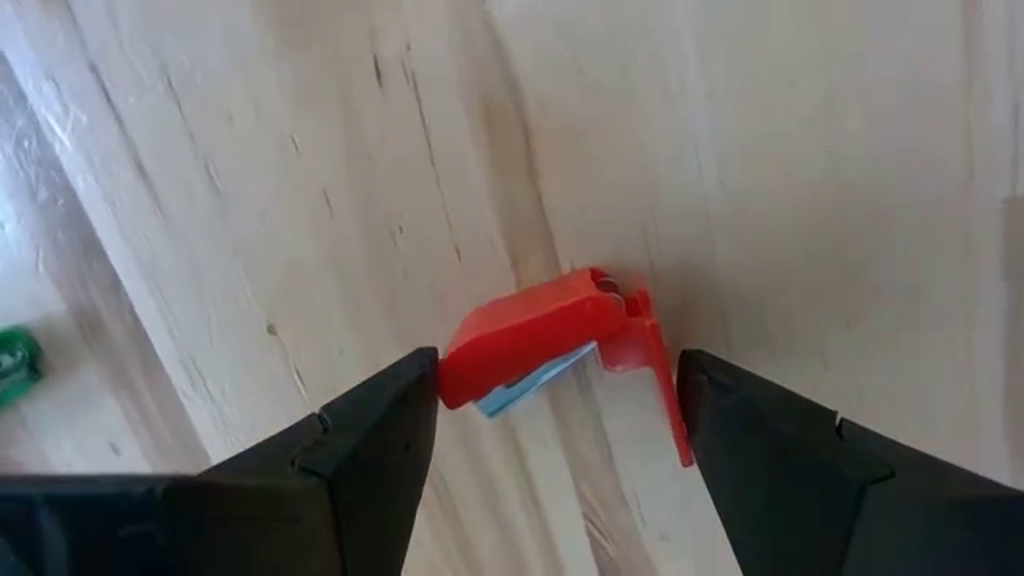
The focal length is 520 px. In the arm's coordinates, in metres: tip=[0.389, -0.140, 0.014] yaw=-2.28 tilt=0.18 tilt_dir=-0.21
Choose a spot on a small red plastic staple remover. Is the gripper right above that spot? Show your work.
Small red plastic staple remover: pixel (560, 344)
Going straight down, the gripper lands at: (563, 373)
Gap right in the picture ≈ 0.000 m
Gap up in the picture ≈ 0.012 m
Picture right, in the arm's axes = (cos(yaw), sin(yaw)) = (cos(-2.28), sin(-2.28)) = (-0.651, -0.759)
Picture up, in the arm's axes = (-sin(yaw), cos(yaw)) = (0.759, -0.651)
Move = gap right · picture right + gap up · picture up = 0.000 · (-0.651, -0.759) + 0.012 · (0.759, -0.651) = (0.009, -0.008) m
Target = tip + move = (0.389, -0.140) + (0.009, -0.008) = (0.398, -0.148) m
Distance to move = √(0.009² + (-0.008)²) = 0.012 m
Lined up (within 0.02 m)? 0.012 < 0.02, so yes
